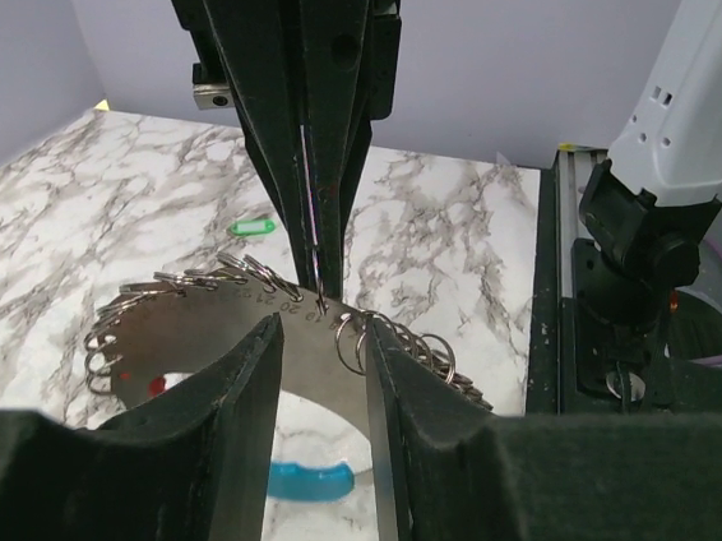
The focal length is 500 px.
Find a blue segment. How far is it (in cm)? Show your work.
Position in the image: (296, 484)
Opposite edges: (310, 502), (311, 469)
Apparent size = sqrt((311 - 310)**2 + (502 - 469)**2) = 33 px
True size ~ 2.3 cm
Distance from the camera = focal length * true size / apparent size = 500 * 2.3 / 33 = 34.8 cm
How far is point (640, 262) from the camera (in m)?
0.375
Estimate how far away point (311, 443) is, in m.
0.375
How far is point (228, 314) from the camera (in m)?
0.165
